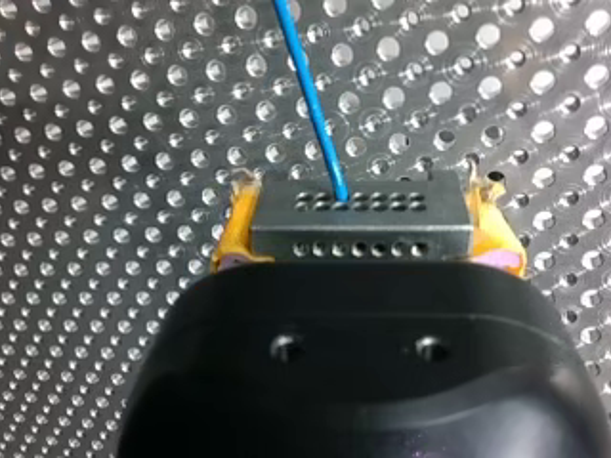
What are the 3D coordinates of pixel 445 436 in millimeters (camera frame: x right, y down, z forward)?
(15, 22, 60)

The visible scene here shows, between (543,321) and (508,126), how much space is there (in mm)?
177

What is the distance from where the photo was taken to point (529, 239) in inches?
9.97

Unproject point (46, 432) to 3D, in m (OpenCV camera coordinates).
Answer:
(-0.187, 0.147, 0.428)

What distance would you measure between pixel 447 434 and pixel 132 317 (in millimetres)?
315

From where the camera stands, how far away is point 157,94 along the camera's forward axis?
0.280m

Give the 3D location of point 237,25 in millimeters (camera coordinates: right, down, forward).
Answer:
(-29, -89, 253)

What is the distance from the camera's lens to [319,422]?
0.199 feet

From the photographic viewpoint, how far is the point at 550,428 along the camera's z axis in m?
0.063

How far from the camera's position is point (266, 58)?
25.5 centimetres

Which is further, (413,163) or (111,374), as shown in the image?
(111,374)

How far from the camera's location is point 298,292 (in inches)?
3.09

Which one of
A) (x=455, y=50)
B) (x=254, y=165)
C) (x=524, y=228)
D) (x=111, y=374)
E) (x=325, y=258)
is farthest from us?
(x=111, y=374)

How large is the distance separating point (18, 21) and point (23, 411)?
0.276 metres

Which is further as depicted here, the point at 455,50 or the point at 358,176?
the point at 358,176

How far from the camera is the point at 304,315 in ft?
0.243

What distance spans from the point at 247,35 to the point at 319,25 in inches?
1.32

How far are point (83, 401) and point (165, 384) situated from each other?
37.0 centimetres

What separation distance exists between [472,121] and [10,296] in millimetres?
308

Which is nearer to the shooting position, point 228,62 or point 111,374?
point 228,62

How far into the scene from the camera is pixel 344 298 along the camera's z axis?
0.077 m

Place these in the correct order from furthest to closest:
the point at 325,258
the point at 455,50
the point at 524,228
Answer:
1. the point at 524,228
2. the point at 455,50
3. the point at 325,258

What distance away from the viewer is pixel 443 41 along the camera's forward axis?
229mm
